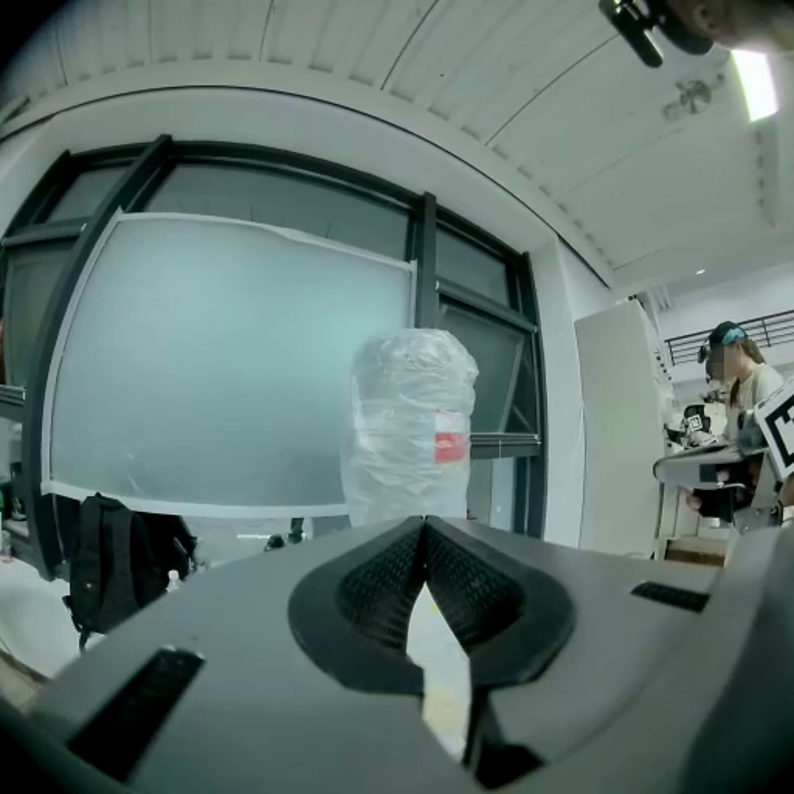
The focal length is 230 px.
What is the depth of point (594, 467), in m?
1.112
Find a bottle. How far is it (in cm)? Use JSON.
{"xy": [405, 459], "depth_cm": 39.0}
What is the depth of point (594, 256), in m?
1.761
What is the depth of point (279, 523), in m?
0.870
